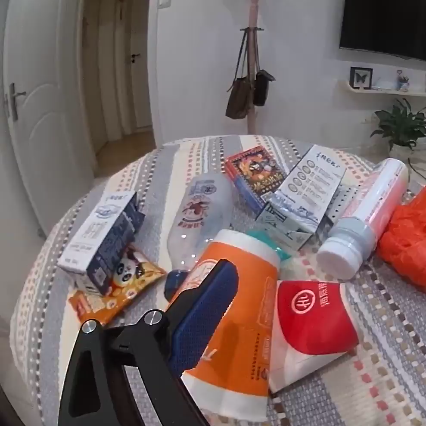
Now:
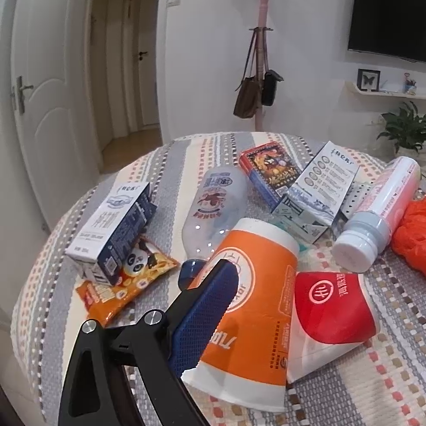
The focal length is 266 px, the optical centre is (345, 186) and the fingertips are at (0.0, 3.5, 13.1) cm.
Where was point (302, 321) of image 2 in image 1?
[284, 332]
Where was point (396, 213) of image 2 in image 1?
[381, 219]
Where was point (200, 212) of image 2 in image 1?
[184, 221]
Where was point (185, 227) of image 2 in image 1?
[170, 236]
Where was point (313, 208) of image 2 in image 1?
[296, 215]
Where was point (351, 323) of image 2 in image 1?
[333, 333]
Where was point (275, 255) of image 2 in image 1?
[254, 267]
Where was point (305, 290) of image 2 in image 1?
[287, 299]
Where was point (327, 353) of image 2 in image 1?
[310, 363]
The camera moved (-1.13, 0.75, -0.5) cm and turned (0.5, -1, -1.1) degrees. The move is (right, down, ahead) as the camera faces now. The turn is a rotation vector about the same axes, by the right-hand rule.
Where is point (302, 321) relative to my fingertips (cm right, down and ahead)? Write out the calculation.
Match in image 1: (284, 332)
Lens distortion: too large to triangulate
Depth: about 16.5 cm
Right of the camera: about -3.0 cm
Down from the camera: about 9.3 cm
From the fingertips = (right, down, depth) - fingertips = (-3.0, 9.3, 16.5) - (0.0, 3.5, 13.1) = (-3.0, 5.8, 3.4) cm
Would the fingertips close on that exact spot? no
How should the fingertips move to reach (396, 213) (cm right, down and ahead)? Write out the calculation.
Match in image 1: (381, 219)
Lens distortion: small
Corrected for the turn = (381, 219) rotated by (-0.5, 1, 1.1) degrees = (385, 222)
Disparity in x = 385 - 396 = -11 px
Pixels from centre = 385 - 345 = 40 px
Depth = (focal length * move right - pixels from centre * move ahead) / disparity = (266 * (-1.13) - 40 * (-0.5)) / (-11) = (-300.58 - (-20)) / (-11) = -280.58 / (-11) = 25.5 cm
Right of the camera = (x - centre x) * depth / focal length = (396 - 345) * 25.5 / 266 = 4.9 cm
Down from the camera = (y - centre y) * depth / focal length = (213 - 186) * 25.5 / 266 = 2.6 cm
From the fingertips = (right, down, depth) - fingertips = (4.9, 2.6, 25.5) - (0.0, 3.5, 13.1) = (4.9, -0.9, 12.4) cm
Would the fingertips close on that exact spot? no
